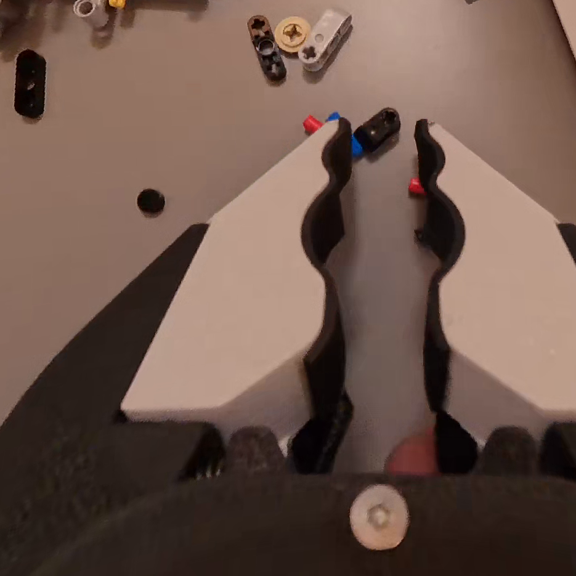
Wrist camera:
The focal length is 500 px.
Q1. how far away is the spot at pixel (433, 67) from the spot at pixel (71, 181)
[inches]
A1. 5.0 in

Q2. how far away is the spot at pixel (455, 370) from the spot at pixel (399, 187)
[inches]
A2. 3.8 in

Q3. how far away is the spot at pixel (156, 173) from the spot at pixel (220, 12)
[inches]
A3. 2.4 in

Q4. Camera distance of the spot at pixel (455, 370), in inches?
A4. 2.8 in

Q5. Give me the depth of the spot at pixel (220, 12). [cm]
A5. 16.6 cm

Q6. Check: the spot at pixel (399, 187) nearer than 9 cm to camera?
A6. no

